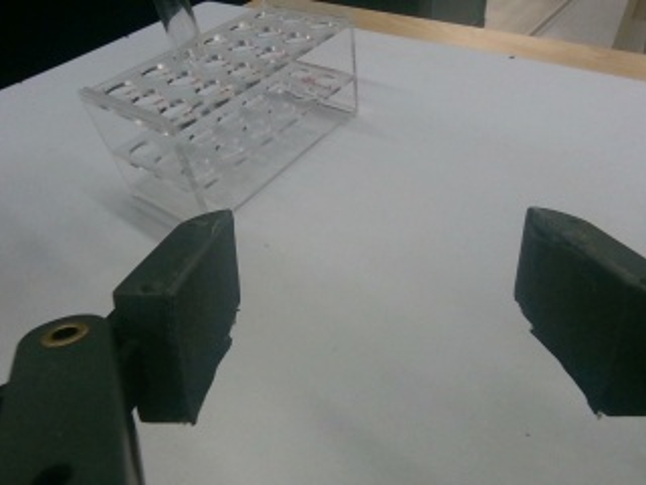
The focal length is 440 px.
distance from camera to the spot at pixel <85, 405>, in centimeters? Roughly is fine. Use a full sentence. The spot at pixel <85, 405> is at a depth of 6 cm.
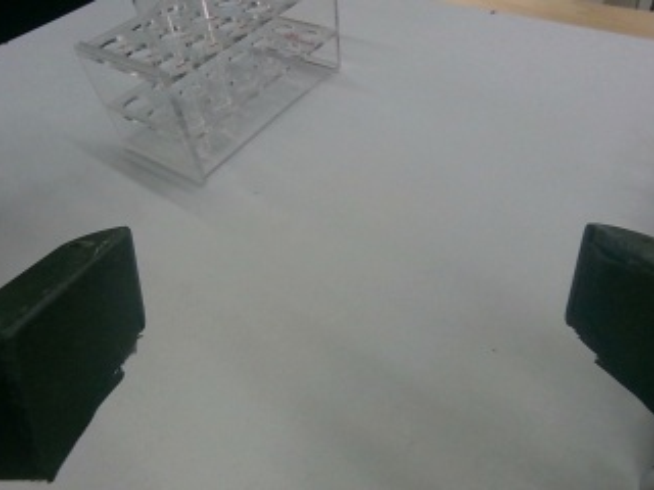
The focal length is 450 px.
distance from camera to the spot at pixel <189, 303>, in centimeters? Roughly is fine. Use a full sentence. The spot at pixel <189, 303> is at a depth of 22 cm.
